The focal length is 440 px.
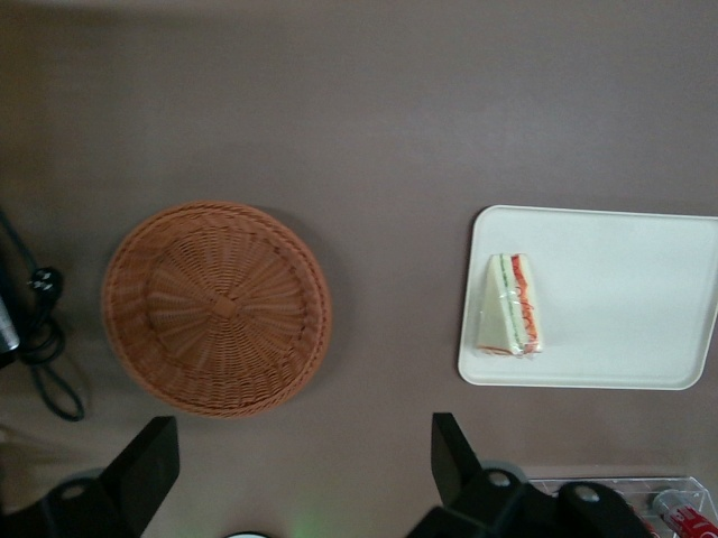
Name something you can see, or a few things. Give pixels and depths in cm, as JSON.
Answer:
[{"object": "tray", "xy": [629, 335], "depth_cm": 64.5}, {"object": "basket", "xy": [218, 308], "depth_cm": 59.5}]

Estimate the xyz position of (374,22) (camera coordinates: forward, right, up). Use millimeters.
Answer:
(535, 15, 312)

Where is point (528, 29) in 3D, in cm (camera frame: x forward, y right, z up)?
(54.3, 21.0, 30.8)

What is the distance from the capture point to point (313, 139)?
0.565 m

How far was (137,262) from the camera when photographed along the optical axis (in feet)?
1.835

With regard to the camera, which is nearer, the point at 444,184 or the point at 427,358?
the point at 444,184

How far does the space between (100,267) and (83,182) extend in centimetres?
11.5

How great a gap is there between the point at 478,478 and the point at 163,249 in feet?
1.821

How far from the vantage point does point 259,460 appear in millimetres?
674

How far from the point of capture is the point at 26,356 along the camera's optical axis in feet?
1.970

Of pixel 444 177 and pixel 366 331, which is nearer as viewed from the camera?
pixel 444 177

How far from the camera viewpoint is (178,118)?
1.812 feet

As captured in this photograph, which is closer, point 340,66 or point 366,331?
point 340,66

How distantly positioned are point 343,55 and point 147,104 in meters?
0.256

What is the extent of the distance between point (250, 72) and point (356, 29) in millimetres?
141

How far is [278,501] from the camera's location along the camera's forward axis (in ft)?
2.272

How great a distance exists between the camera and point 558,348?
25.40 inches

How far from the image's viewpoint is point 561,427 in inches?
26.77
